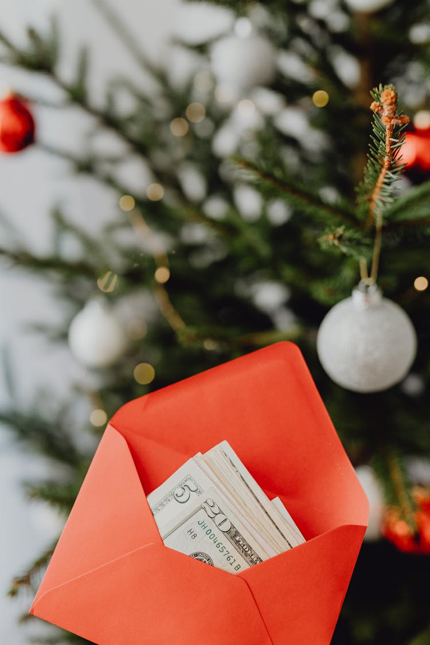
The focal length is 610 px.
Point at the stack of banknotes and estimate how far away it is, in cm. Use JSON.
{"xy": [222, 513], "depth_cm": 41.9}
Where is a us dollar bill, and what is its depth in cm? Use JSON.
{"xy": [214, 536], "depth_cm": 41.4}
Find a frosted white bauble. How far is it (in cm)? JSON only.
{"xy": [367, 342], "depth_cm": 48.7}
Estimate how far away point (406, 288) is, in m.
0.66
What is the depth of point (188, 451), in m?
0.44
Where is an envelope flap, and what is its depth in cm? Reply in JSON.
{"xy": [253, 429], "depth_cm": 45.1}
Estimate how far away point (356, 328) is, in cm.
48.9
